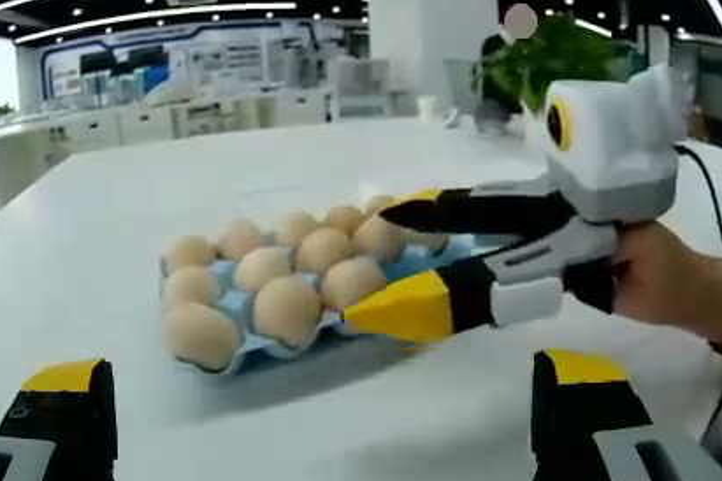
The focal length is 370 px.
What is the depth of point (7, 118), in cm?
419.5
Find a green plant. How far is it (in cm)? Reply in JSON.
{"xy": [561, 51], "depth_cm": 66.8}
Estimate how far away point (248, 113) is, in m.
3.018
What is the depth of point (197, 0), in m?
5.430
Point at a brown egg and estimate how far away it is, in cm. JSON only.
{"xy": [355, 279], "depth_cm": 22.2}
